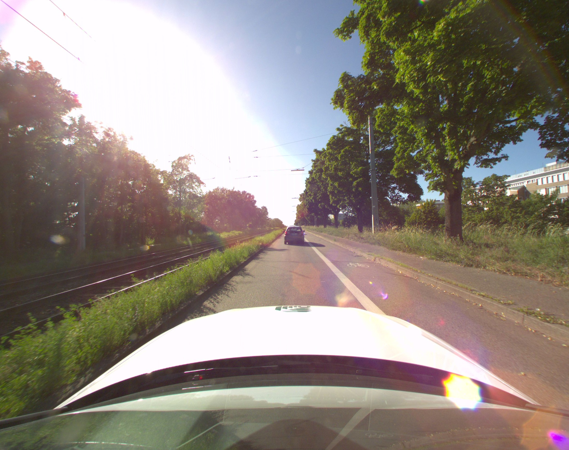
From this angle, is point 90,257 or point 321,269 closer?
point 321,269

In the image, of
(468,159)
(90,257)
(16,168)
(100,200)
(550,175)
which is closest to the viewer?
(468,159)

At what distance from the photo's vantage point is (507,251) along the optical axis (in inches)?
288

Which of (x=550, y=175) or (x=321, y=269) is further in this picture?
(x=550, y=175)

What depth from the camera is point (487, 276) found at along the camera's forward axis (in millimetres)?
5251

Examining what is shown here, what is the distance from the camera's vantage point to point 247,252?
10.1m

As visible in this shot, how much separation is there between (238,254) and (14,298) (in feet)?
20.1

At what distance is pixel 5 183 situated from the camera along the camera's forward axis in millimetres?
13094

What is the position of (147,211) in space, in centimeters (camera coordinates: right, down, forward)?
(-1678, -163, 2685)

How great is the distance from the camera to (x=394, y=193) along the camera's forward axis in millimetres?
19925

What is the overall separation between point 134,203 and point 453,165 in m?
26.4

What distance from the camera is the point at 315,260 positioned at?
30.6ft

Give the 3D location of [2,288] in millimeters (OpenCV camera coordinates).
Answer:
(-8504, 1890, 6750)

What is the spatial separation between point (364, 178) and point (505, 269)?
1374 centimetres

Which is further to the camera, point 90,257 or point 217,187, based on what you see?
point 217,187

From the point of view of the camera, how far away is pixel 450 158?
818cm

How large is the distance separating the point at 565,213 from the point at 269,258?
66.7 metres

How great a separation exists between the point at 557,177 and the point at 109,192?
120m

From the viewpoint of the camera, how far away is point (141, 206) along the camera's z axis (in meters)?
24.0

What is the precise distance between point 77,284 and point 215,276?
14.5ft

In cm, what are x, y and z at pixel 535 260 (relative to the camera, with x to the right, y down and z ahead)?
(635, 89, 528)

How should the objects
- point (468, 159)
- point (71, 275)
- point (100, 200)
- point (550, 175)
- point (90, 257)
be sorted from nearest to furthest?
1. point (468, 159)
2. point (71, 275)
3. point (90, 257)
4. point (100, 200)
5. point (550, 175)

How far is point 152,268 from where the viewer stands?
29.5 feet
